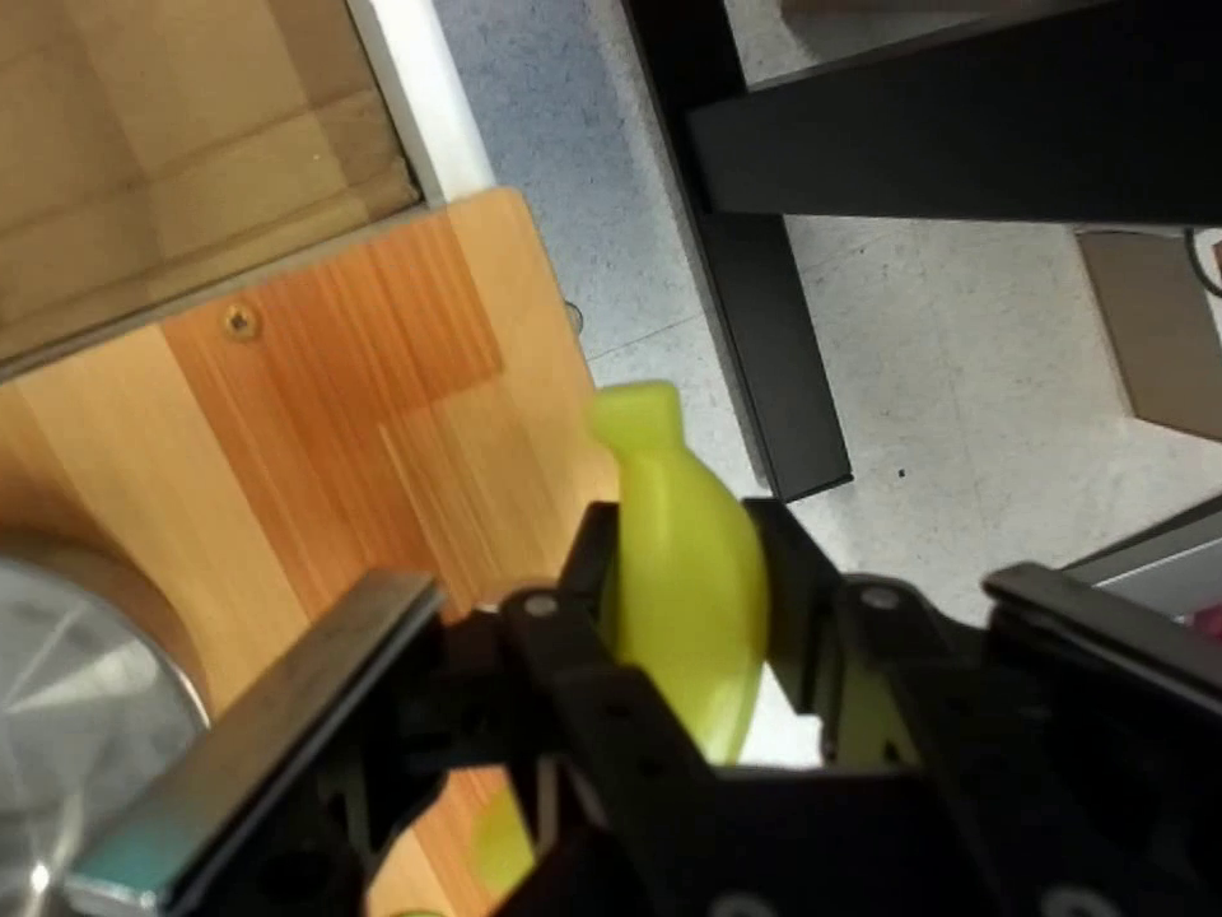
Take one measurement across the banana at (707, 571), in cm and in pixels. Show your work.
True span ≈ 2.5 cm
Endpoints: (609, 576), (767, 569)
Span in the image = √((767 − 609)² + (576 − 569)²) = 158 px
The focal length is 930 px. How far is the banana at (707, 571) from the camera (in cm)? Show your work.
Depth = focal length × true span ÷ span in the image = 930 × 2.5 ÷ 158 = 14.7 cm
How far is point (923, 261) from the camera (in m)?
0.835
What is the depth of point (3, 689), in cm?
17.2
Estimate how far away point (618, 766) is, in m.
0.090
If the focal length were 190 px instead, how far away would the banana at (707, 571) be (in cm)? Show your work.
Depth = focal length × true span ÷ span in the image = 190 × 2.5 ÷ 158 = 3.0 cm
